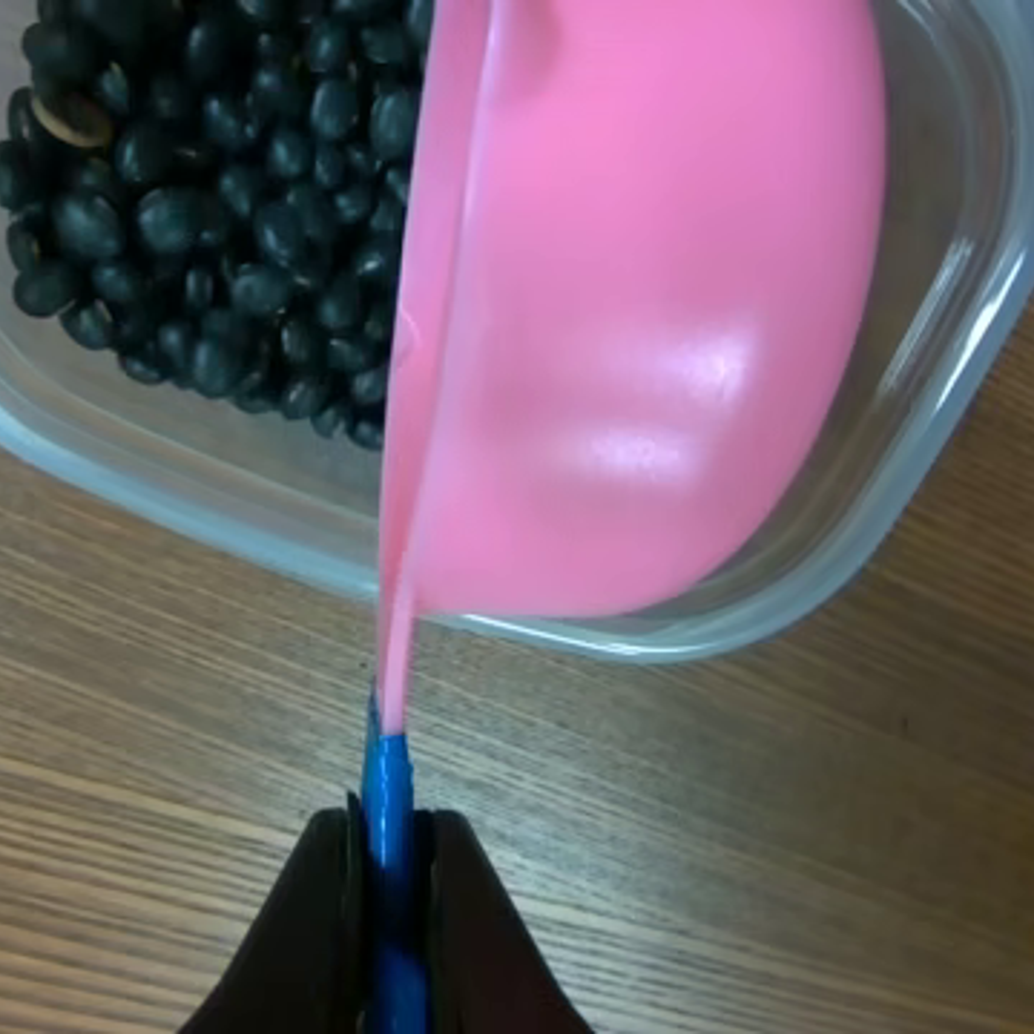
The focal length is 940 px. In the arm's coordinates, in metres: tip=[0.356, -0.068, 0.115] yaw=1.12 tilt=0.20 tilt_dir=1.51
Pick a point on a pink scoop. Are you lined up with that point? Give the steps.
Pink scoop: at (653, 139)
Going straight down, the gripper lands at: (291, 479)
Gap right in the image ~ 0.025 m
Gap up in the image ~ 0.069 m
Image right, in the arm's axes = (cos(yaw), sin(yaw)) = (cos(1.12), sin(1.12)) = (0.436, 0.900)
Image up, in the arm's axes = (-sin(yaw), cos(yaw)) = (-0.900, 0.436)
Move = gap right * image right + gap up * image up = 0.025 * (0.436, 0.900) + 0.069 * (-0.900, 0.436) = (-0.051, 0.053) m
Target = tip + move = (0.356, -0.068) + (-0.051, 0.053) = (0.305, -0.015) m
Length of the move = sqrt((-0.051)**2 + 0.053**2) = 0.074 m
Lined up (within 0.02 m)? 0.074 >= 0.02, so no
